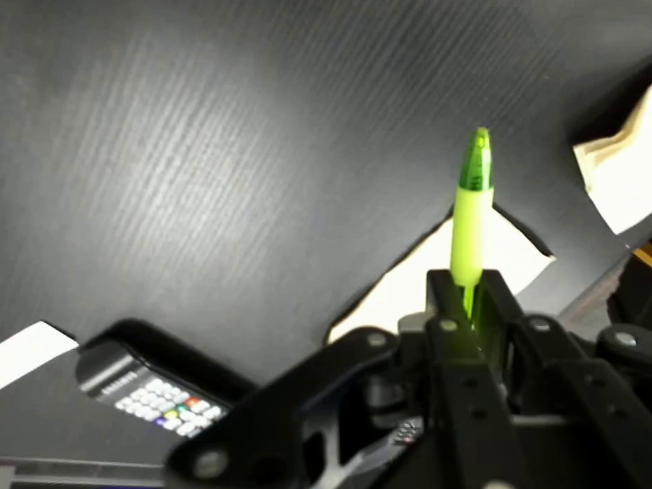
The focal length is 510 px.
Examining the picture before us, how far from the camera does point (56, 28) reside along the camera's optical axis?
0.214 metres

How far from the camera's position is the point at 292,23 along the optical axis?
226mm

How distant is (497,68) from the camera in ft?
0.836

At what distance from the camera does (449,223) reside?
320mm

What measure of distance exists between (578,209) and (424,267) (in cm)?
11.2

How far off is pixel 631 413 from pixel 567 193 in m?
0.267

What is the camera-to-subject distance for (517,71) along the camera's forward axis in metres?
0.258

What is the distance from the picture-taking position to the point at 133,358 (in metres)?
0.322

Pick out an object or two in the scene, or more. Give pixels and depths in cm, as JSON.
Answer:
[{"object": "pen", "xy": [472, 229], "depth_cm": 14.9}]

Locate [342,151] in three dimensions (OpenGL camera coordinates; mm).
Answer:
(9, 49, -272)

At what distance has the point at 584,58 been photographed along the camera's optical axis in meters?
0.259

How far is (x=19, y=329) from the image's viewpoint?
31.7 centimetres

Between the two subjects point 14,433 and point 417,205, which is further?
point 14,433

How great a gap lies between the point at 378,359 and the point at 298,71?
16.8cm

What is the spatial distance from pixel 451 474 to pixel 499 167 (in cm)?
25.3

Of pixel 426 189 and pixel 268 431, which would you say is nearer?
pixel 268 431

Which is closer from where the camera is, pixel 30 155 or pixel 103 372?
pixel 30 155

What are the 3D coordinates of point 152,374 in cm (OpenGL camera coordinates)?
(-10.8, -8.2, -33.1)
